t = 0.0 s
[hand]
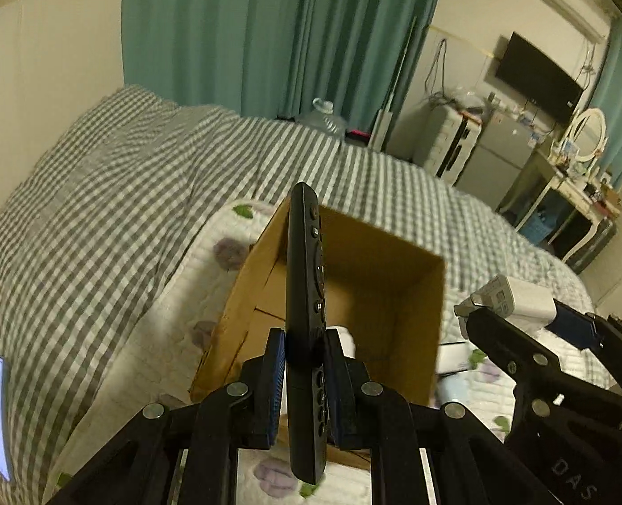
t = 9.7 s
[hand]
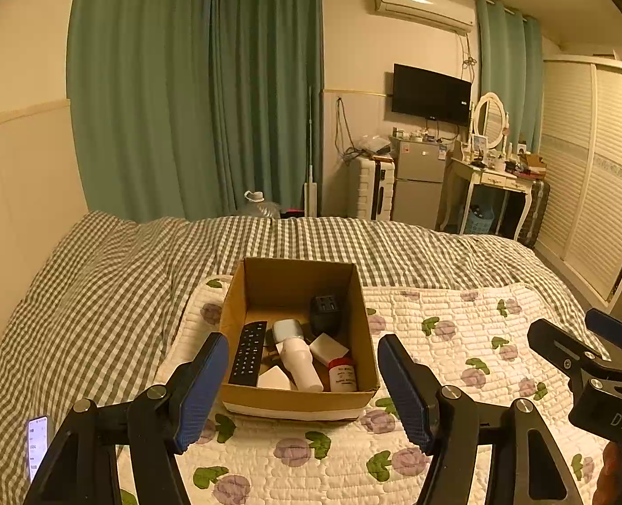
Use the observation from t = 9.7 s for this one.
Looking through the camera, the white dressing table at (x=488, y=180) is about 179.5 cm away.
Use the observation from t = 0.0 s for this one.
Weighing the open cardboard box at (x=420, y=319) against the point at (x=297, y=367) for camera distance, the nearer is the point at (x=297, y=367).
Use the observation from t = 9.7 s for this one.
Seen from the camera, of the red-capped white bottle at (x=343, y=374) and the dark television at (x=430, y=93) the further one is the dark television.
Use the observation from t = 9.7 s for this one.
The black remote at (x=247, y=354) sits 36.5 cm from the camera.
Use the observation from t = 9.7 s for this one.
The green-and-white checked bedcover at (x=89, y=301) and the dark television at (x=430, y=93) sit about 248.8 cm from each other.
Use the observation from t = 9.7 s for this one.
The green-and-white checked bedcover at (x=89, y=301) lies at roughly 37.4 cm from the camera.
